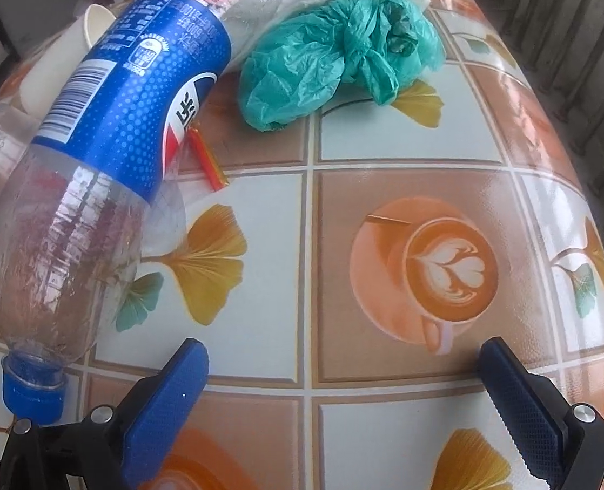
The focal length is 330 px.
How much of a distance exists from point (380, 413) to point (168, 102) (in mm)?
131

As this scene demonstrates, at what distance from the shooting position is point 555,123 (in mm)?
756

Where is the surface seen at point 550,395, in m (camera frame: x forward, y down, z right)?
(0.061, 0.039, 0.062)

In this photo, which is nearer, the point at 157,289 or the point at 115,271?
the point at 115,271

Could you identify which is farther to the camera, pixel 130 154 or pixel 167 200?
pixel 167 200

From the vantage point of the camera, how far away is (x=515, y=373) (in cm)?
7.4

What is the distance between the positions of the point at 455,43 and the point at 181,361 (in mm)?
257

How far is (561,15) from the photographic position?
63.0 cm

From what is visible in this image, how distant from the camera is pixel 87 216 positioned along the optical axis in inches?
3.56

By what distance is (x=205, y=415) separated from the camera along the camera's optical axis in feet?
0.341

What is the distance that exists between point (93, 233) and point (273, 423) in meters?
0.086

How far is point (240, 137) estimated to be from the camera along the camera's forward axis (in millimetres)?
164

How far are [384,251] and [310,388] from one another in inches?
2.26

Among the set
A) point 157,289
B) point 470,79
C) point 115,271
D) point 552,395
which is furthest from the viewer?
point 470,79

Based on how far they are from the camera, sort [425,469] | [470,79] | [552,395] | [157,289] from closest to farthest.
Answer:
[552,395] < [425,469] < [157,289] < [470,79]

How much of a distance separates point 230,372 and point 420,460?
7.2cm

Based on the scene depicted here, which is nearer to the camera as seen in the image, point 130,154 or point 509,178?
point 130,154

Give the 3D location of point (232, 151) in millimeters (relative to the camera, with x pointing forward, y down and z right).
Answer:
(160, -46, -36)

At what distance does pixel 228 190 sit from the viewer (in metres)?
0.149

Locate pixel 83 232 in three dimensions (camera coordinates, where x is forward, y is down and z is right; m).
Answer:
(0.091, -0.004, -0.071)

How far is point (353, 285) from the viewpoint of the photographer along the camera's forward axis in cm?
12.0

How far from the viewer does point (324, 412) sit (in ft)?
0.328

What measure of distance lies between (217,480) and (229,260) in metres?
0.084
